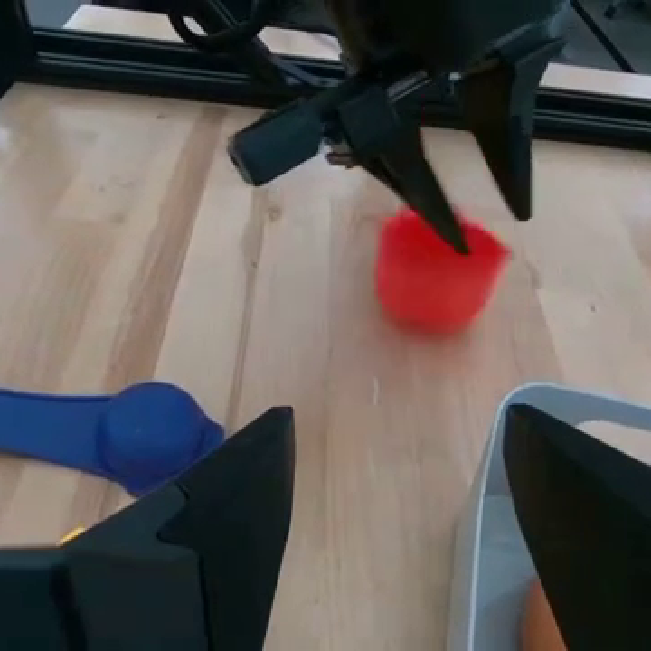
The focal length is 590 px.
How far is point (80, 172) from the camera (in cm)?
42.4
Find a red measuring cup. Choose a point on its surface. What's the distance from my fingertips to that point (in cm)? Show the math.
Where the fingertips would meet: at (398, 428), depth ≈ 10.9 cm
Red measuring cup: at (438, 272), depth ≈ 31.7 cm
Ahead = object depth - fingertip depth = 31.7 - 10.9 = 20.8 cm
Right of the fingertips ≈ 4.2 cm
Down from the fingertips ≈ -4.9 cm
Total distance = √(ahead² + right² + down²) = √(20.8² + 4.2² + (-4.9)²) = 21.8 cm
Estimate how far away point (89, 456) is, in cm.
27.1
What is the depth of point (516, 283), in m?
0.39
